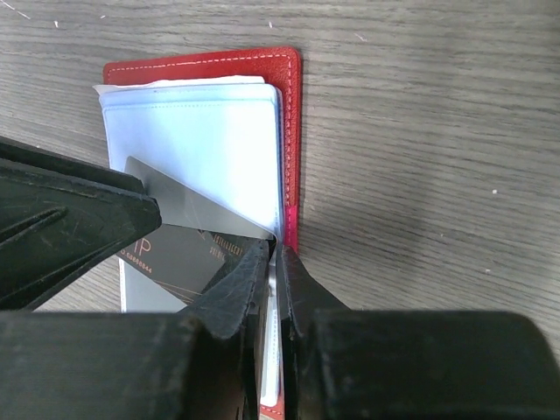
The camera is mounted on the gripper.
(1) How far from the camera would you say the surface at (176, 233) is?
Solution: 17.4 centimetres
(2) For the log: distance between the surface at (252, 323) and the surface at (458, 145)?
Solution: 8.5 centimetres
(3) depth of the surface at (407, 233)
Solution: 13.2 centimetres
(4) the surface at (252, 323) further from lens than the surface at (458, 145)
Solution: no
